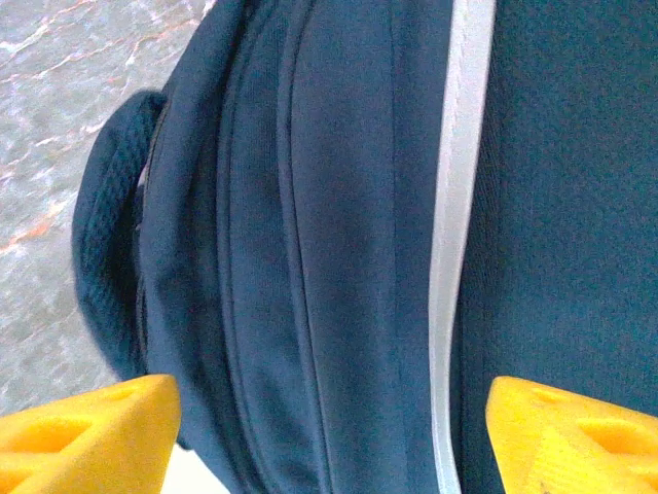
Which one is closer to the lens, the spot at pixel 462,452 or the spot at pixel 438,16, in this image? the spot at pixel 438,16
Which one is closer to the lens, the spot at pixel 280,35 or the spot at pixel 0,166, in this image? the spot at pixel 280,35
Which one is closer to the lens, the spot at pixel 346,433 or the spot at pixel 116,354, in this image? the spot at pixel 346,433
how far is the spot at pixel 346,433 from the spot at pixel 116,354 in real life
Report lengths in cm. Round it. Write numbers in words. nine centimetres
